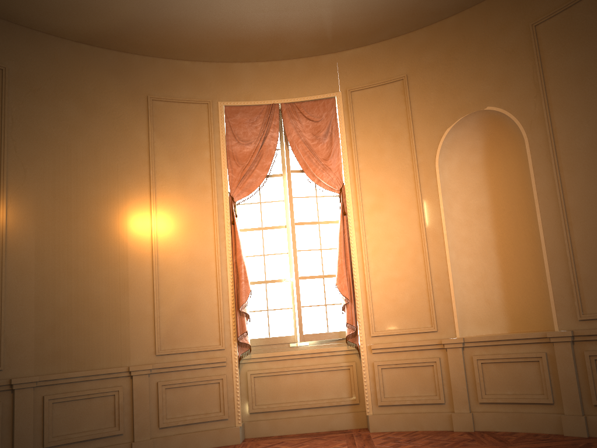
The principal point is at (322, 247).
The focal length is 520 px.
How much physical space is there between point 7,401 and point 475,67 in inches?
212

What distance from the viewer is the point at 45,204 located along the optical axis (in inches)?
194

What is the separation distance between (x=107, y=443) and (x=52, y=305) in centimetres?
139

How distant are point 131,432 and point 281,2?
444 cm

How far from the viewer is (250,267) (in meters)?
5.92

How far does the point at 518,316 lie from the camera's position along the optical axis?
5299mm

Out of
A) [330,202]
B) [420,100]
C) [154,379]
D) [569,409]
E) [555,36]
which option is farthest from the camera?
[330,202]

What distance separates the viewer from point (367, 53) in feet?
19.5

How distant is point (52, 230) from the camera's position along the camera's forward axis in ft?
16.2

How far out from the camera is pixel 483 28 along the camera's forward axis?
17.4 ft

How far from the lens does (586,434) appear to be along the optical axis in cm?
433

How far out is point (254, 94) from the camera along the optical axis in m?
6.03

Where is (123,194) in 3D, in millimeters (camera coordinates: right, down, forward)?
(-2075, -556, 5389)

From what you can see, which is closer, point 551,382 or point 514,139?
point 551,382

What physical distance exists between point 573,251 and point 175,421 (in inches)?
162

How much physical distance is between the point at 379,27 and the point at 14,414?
5164 mm

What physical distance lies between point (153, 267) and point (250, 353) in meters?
1.38

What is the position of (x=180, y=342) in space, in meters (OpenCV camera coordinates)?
(-1.47, 0.98, 5.36)

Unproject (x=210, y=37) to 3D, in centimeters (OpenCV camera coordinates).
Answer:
(-120, -225, 554)

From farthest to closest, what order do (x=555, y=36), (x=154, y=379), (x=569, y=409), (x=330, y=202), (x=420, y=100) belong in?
(x=330, y=202)
(x=420, y=100)
(x=154, y=379)
(x=555, y=36)
(x=569, y=409)

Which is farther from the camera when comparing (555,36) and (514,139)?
(514,139)

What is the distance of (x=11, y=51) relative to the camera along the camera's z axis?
195 inches

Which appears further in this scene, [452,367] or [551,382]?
[452,367]
